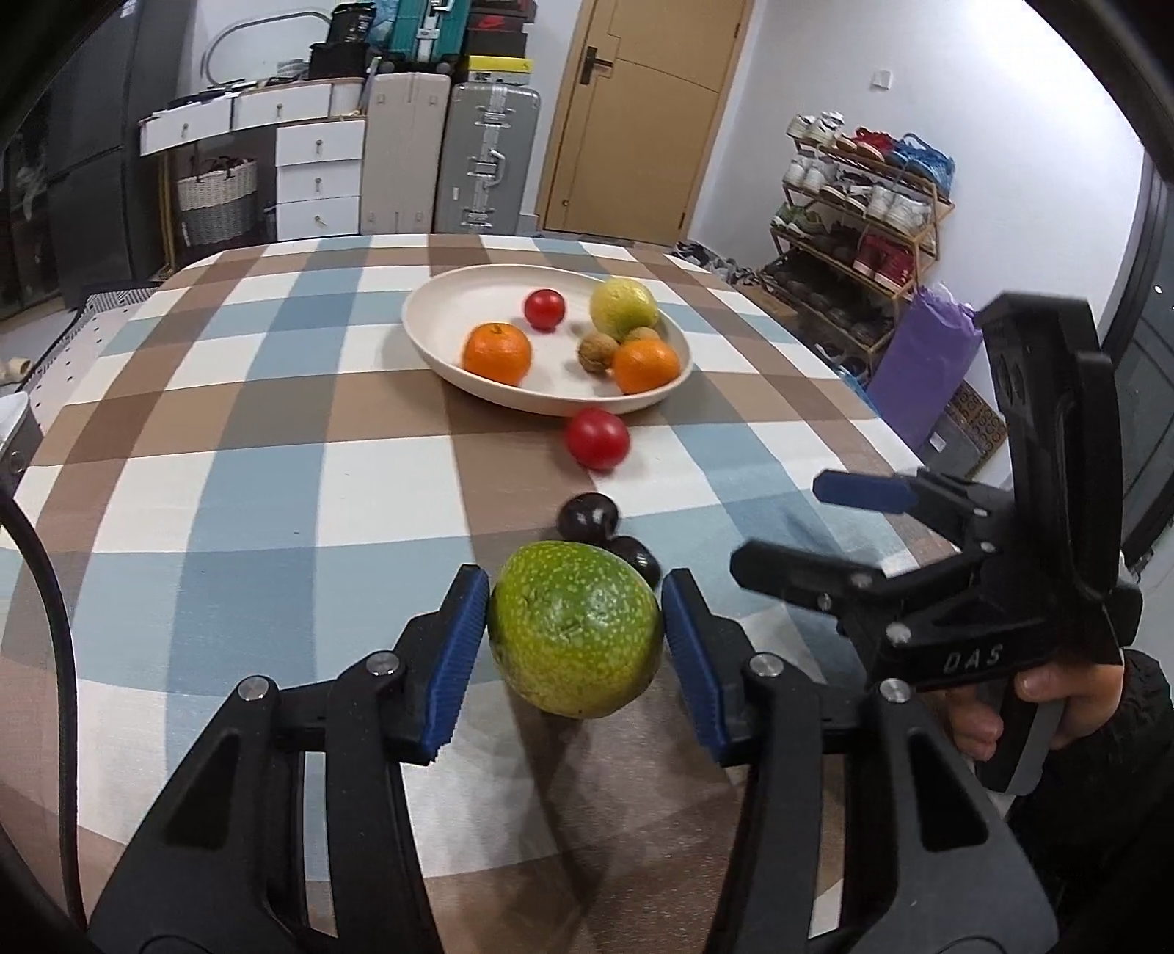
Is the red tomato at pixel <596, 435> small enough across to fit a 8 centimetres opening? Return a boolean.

True

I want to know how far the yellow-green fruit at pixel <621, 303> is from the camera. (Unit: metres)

Approximately 0.311 metres

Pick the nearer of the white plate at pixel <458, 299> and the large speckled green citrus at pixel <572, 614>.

The large speckled green citrus

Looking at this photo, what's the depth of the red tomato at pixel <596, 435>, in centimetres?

Approximately 22.0 centimetres

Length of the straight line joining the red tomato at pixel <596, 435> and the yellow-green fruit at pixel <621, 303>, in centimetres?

Approximately 13.9 centimetres

